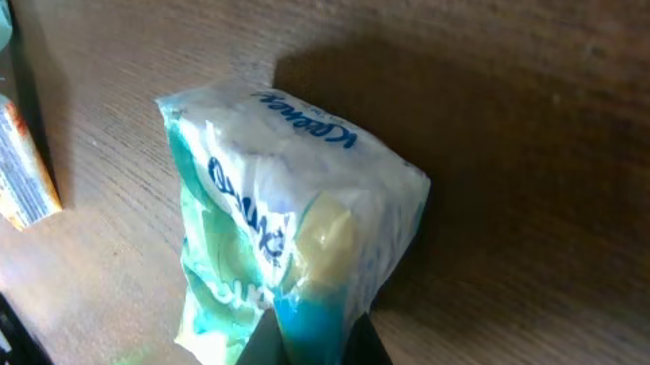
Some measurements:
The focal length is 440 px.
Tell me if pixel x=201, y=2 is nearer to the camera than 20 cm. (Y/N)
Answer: Y
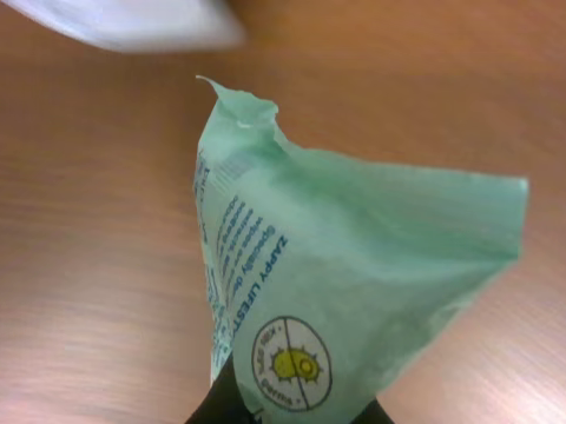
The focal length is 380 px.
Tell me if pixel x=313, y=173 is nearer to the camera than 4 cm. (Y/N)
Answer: N
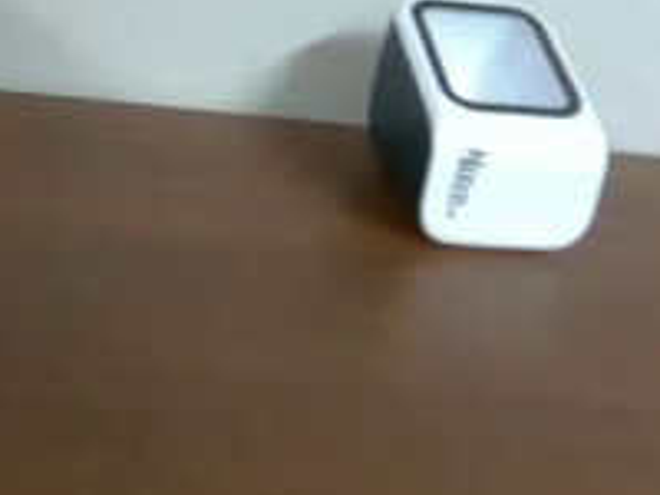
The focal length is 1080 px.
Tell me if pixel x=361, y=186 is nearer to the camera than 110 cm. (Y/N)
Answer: Y
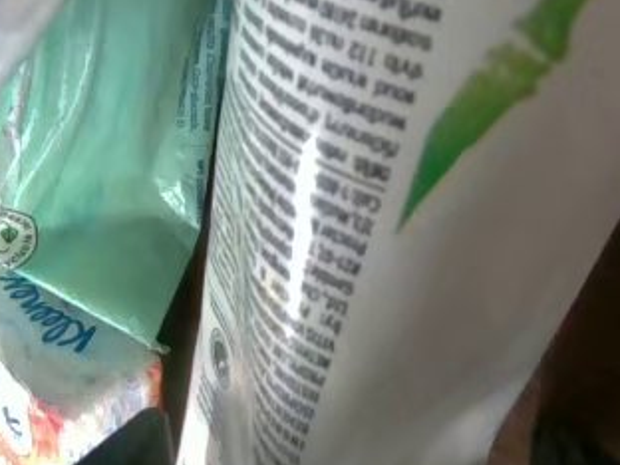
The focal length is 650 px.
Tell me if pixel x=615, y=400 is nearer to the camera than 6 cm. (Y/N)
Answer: N
